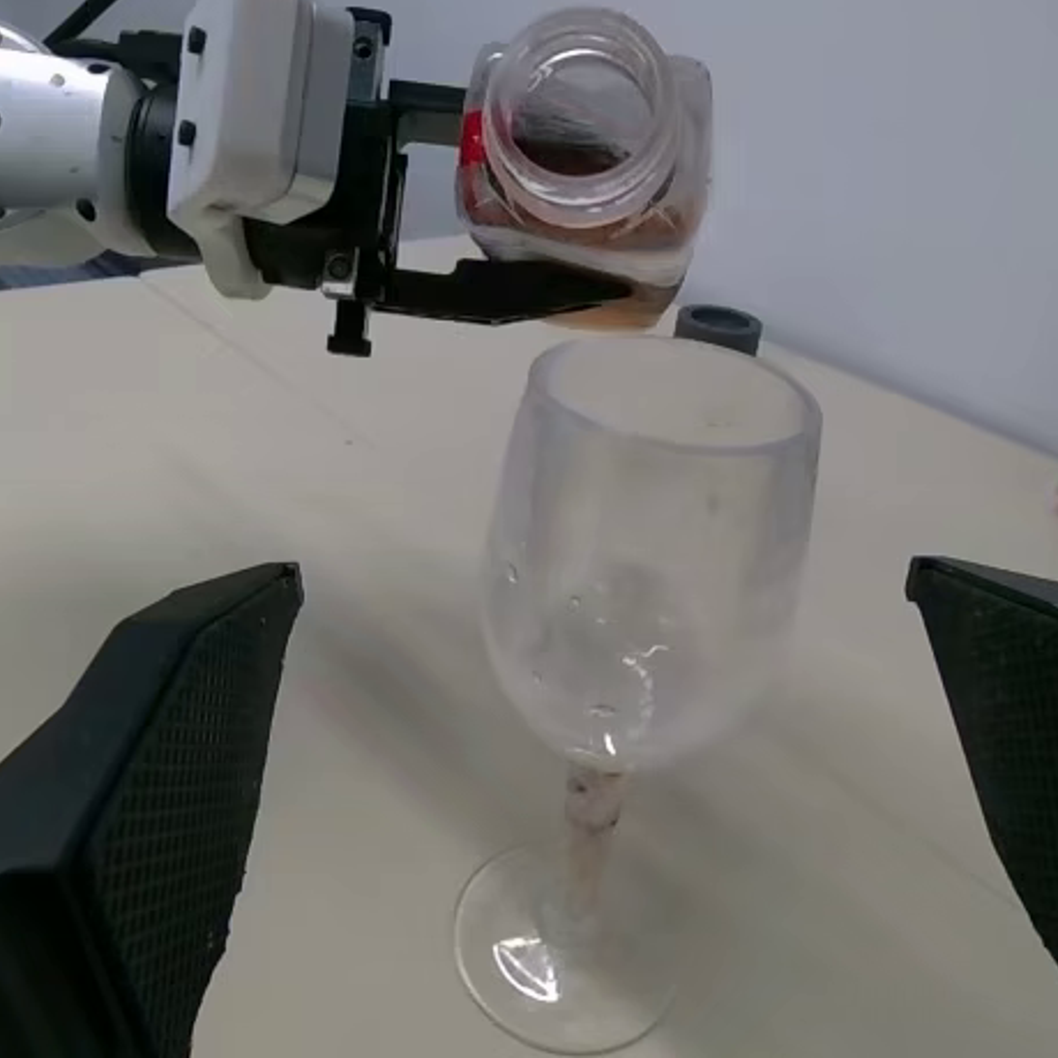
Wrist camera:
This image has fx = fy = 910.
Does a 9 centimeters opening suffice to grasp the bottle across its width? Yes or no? Yes
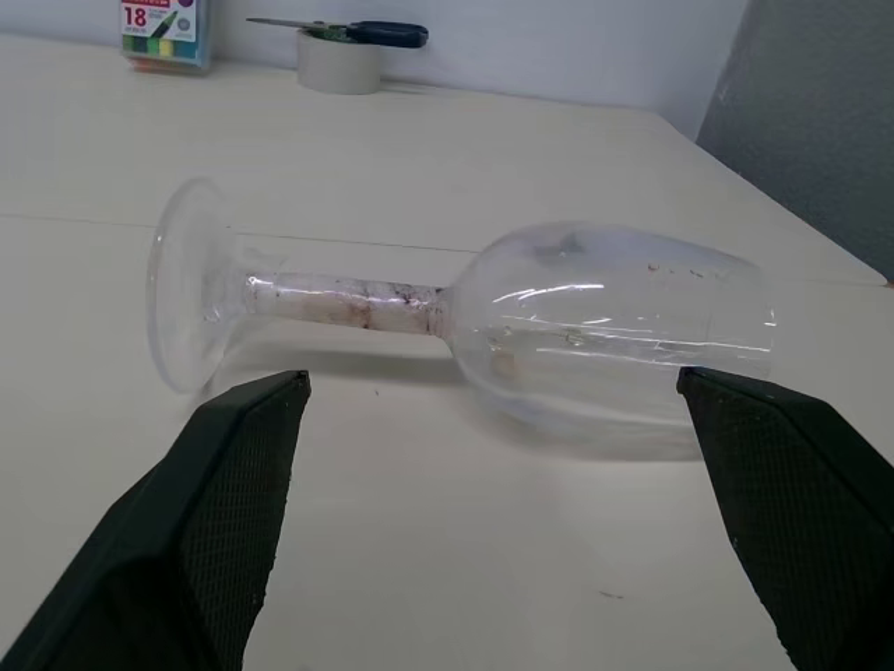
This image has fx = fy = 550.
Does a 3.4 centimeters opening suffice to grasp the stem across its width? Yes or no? Yes
